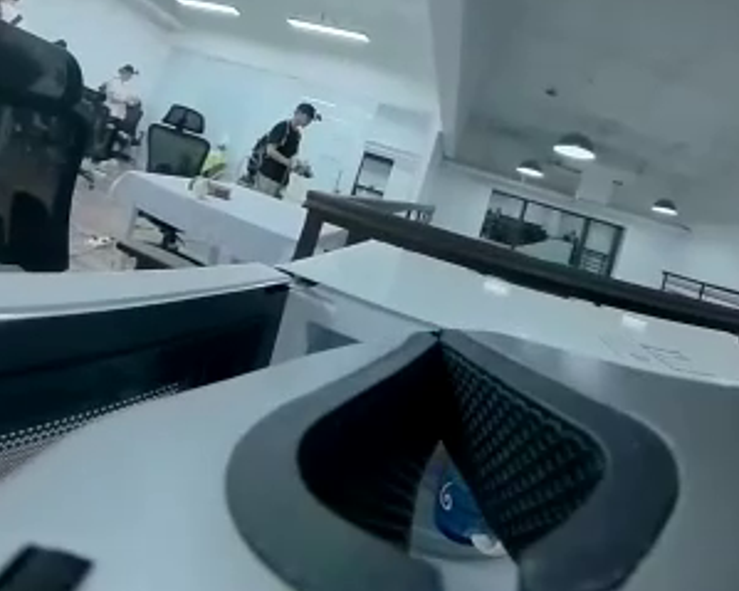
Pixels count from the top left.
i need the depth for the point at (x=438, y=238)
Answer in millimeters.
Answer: 980 millimeters.
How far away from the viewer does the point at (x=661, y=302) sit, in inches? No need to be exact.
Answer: 34 inches.
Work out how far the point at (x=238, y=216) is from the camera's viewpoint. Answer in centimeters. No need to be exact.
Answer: 153 centimeters.
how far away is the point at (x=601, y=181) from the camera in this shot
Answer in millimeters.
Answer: 4362 millimeters.
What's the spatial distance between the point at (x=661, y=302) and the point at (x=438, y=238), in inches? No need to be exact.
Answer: 25 inches.
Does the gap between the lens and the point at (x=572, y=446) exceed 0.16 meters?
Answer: No.
